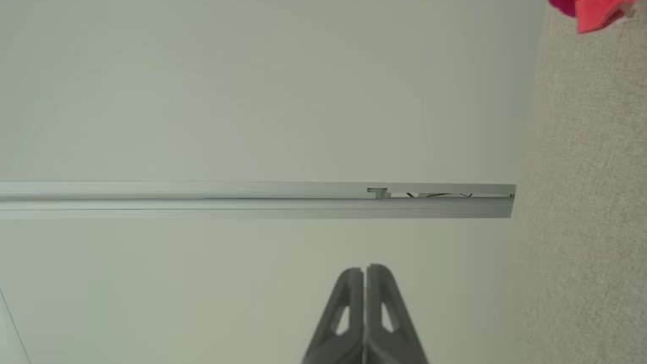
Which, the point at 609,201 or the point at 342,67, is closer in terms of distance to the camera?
the point at 609,201

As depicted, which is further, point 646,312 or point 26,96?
point 26,96

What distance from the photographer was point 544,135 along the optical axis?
1.086 ft

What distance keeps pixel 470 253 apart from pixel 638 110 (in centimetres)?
60.3

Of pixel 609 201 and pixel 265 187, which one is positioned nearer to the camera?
pixel 609 201

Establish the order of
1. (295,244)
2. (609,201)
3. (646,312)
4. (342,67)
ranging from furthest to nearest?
(295,244), (342,67), (609,201), (646,312)

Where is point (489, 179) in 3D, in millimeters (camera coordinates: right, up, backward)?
(293, 6, -726)

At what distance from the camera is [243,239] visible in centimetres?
80.2

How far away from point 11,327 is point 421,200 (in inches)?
35.87

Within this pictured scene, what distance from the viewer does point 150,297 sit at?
2.796ft

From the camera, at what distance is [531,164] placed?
1.162 ft

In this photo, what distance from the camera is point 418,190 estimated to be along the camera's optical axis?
0.743m

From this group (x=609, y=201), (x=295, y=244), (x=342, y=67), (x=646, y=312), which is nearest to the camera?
(x=646, y=312)

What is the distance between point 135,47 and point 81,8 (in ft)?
0.318

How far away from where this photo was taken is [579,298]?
0.239 metres

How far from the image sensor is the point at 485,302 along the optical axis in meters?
0.790

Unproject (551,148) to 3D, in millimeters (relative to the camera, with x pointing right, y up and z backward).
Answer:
(174, 26, -312)

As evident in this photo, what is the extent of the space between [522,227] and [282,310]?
0.587m

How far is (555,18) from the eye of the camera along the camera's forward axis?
1.092 ft

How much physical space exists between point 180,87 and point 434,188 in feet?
1.516

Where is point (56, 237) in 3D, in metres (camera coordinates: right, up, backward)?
(-0.516, -0.109, -0.831)

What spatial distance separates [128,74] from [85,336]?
1.853 feet

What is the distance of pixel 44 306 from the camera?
2.884 feet
